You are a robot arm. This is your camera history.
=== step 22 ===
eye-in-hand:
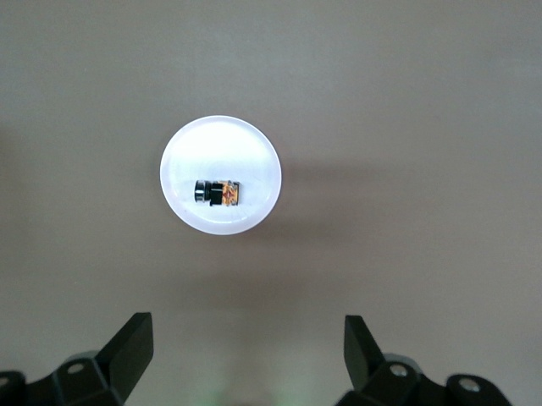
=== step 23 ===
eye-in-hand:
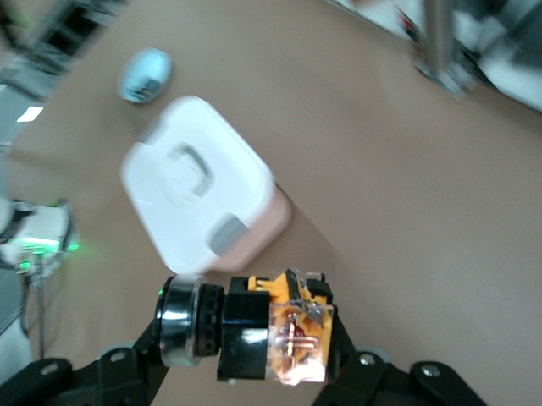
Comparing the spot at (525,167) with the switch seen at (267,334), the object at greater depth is the spot at (525,167).
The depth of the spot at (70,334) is 80.9 centimeters.
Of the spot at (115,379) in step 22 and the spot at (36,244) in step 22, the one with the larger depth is the spot at (36,244) in step 22.
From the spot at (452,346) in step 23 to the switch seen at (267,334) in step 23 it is 45.7 centimeters.
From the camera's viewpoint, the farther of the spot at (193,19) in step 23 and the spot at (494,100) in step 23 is the spot at (193,19) in step 23.
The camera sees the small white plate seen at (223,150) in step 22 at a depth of 50.5 centimeters.
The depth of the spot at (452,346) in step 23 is 46.3 centimeters.
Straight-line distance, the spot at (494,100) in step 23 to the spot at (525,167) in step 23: 12.4 centimeters.
